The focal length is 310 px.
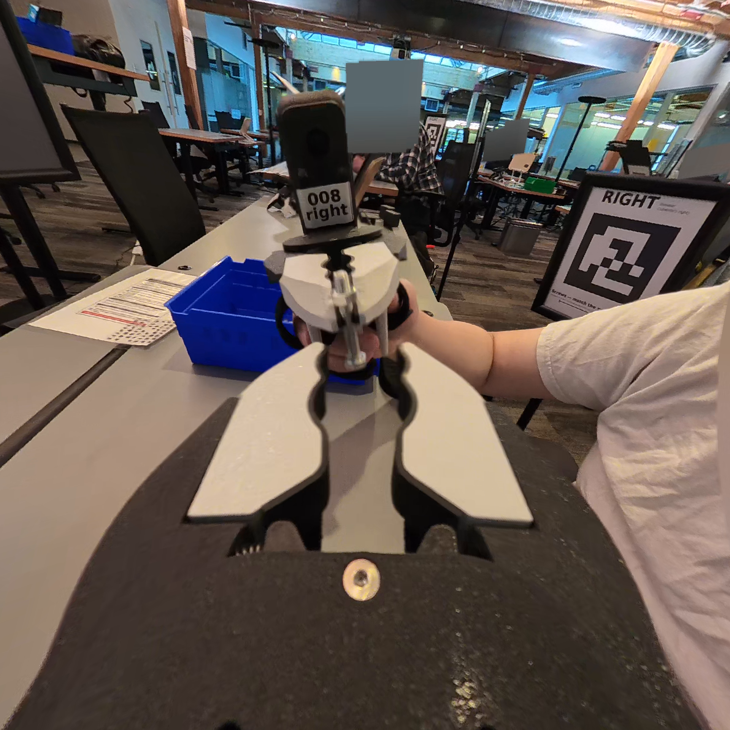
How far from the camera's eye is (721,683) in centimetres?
21.9

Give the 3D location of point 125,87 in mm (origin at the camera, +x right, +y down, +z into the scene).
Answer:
(-1634, -1896, 2091)

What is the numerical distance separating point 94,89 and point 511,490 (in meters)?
3.01

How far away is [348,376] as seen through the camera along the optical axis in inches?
9.78

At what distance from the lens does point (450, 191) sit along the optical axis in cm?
214.0

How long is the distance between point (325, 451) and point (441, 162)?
2.82 m

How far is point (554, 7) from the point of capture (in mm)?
3892

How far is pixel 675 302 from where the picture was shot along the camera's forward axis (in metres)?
0.31

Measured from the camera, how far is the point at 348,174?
0.22 meters

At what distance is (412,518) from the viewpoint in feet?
0.24

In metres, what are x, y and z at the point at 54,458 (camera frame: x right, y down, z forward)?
(-0.324, 0.098, 0.320)

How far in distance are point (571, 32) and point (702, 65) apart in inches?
80.32

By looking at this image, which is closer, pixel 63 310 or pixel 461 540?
pixel 461 540

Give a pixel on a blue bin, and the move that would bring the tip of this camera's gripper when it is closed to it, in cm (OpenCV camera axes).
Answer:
(221, 316), offset (-18.6, -5.6, 25.4)

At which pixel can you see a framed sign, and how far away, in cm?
(624, 253), 61.0 cm

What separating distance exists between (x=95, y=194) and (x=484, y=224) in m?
5.29

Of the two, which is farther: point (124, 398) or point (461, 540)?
point (124, 398)

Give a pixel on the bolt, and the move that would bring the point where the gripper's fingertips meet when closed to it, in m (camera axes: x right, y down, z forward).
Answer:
(347,320), offset (-0.006, -0.011, -0.015)

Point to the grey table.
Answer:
(114, 449)

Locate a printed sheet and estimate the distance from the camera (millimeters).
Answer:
(126, 304), 573 millimeters

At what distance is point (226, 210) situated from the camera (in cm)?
397.8
